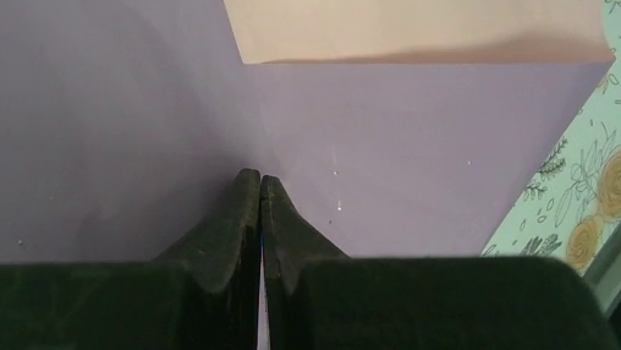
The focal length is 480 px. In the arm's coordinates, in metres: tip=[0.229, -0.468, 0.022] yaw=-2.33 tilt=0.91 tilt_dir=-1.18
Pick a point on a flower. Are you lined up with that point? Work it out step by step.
Flower: pixel (620, 179)
Spot straight below the gripper: (250, 178)
Error right in the image ≈ 0.225 m
Error up in the image ≈ -0.019 m
Image right, in the arm's axes = (cos(yaw), sin(yaw)) = (cos(-2.33), sin(-2.33)) = (-0.688, -0.725)
Image up, in the arm's axes = (-sin(yaw), cos(yaw)) = (0.725, -0.688)
Move = error right * image right + error up * image up = 0.225 * (-0.688, -0.725) + (-0.019) * (0.725, -0.688) = (-0.169, -0.150) m
New position = tip + move = (0.229, -0.468) + (-0.169, -0.150) = (0.060, -0.618) m
Length of the move = sqrt((-0.169)^2 + (-0.150)^2) = 0.226 m
Lined up (within 0.02 m)? 0.226 >= 0.02, so no
